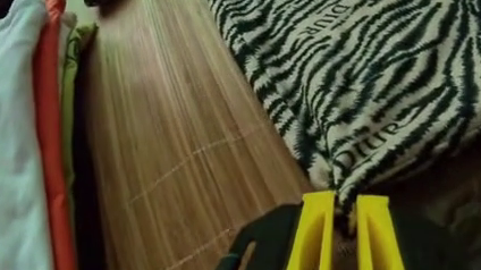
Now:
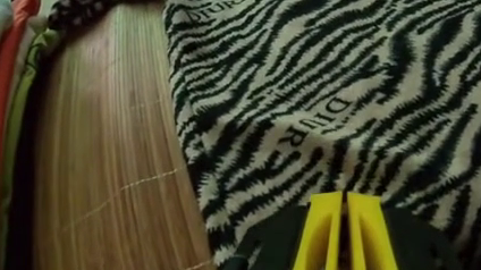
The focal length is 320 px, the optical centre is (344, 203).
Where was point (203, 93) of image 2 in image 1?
[239, 12]
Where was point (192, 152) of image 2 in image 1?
[236, 47]
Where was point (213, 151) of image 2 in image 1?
[252, 45]
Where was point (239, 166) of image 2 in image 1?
[273, 51]
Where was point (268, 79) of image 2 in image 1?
out of view
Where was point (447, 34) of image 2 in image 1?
out of view
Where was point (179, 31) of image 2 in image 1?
out of view
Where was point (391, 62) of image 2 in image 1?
out of view
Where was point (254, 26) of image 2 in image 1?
out of view
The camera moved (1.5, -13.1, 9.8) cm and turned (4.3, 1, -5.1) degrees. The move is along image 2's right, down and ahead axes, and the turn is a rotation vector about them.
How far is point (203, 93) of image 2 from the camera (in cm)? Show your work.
Same point in image 1: (239, 12)
Lens distortion: too large to triangulate
Depth ≈ 29.7 cm
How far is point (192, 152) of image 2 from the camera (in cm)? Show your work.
Same point in image 1: (236, 47)
Lens distortion: too large to triangulate
Depth ≈ 26.8 cm
